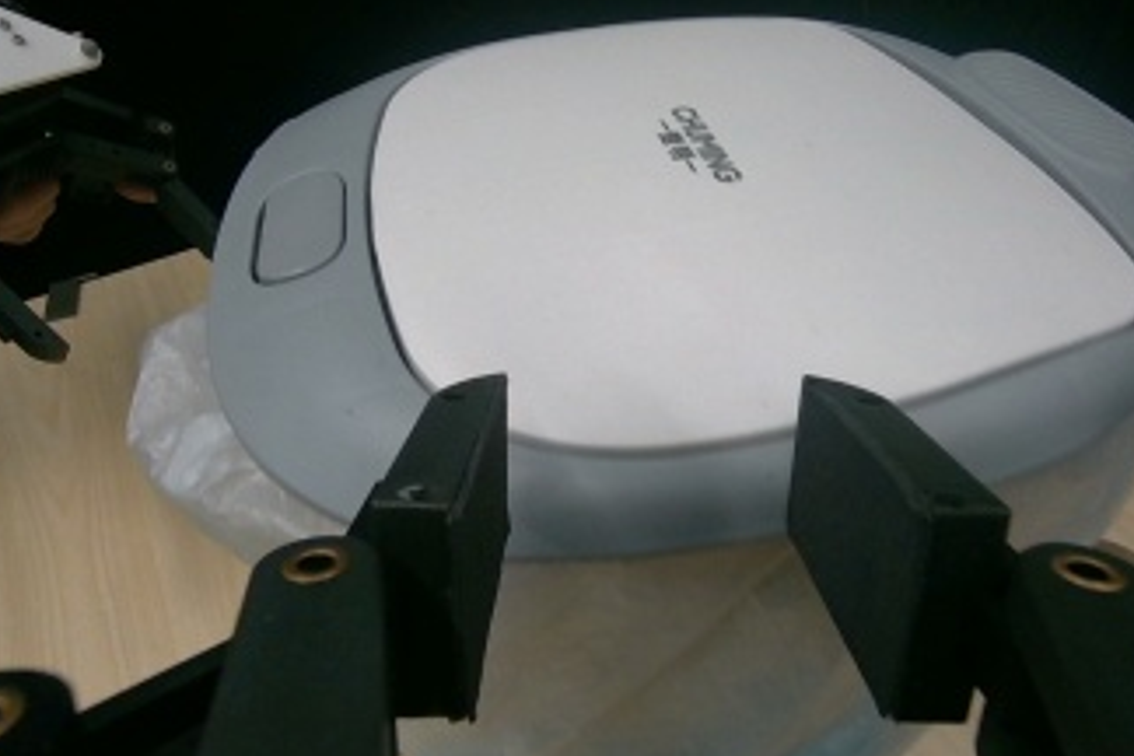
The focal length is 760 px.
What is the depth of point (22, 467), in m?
0.442
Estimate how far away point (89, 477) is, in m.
0.435
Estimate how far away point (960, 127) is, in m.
0.187
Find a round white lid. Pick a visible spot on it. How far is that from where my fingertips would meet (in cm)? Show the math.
Where the fingertips would meet: pixel (635, 437), depth ~ 11.2 cm
Round white lid: pixel (698, 211), depth ~ 16.4 cm
Ahead = object depth - fingertip depth = 16.4 - 11.2 = 5.2 cm
Right of the fingertips ~ 1.8 cm
Down from the fingertips ~ -4.5 cm
Distance = sqrt(ahead**2 + right**2 + down**2) = sqrt(5.2**2 + 1.8**2 + (-4.5)**2) = 7.1 cm
